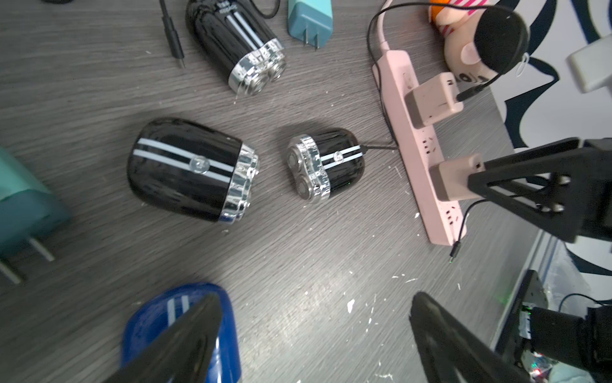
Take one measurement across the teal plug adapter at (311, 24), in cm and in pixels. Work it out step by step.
True span ≈ 4.4 cm
Endpoints: (287, 24), (332, 24)
Span in the image = 332 - 287 = 45 px
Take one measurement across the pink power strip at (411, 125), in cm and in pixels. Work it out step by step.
True span ≈ 22.8 cm
Endpoints: (387, 51), (451, 244)
Span in the image = √((451 - 387)² + (244 - 51)²) = 203 px
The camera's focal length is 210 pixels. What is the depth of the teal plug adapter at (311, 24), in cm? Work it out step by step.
Depth = focal length × true span / span in the image = 210 × 4.4 / 45 = 20.5 cm
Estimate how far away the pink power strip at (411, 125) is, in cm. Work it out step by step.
Depth = focal length × true span / span in the image = 210 × 22.8 / 203 = 23.6 cm
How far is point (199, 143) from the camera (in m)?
0.128
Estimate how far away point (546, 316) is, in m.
0.313
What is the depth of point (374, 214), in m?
0.235
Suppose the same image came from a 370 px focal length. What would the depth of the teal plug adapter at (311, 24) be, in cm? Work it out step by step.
Depth = focal length × true span / span in the image = 370 × 4.4 / 45 = 36.2 cm
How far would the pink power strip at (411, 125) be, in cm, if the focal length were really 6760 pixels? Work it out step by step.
Depth = focal length × true span / span in the image = 6760 × 22.8 / 203 = 759.3 cm
